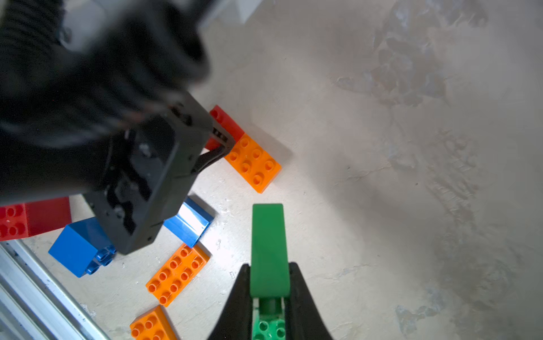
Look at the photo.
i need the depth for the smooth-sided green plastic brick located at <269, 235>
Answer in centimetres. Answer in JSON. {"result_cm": 9.0}
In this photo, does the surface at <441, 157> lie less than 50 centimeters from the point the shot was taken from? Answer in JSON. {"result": true}
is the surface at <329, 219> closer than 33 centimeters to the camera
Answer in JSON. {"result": true}
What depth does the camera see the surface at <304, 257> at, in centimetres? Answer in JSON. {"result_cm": 20.9}
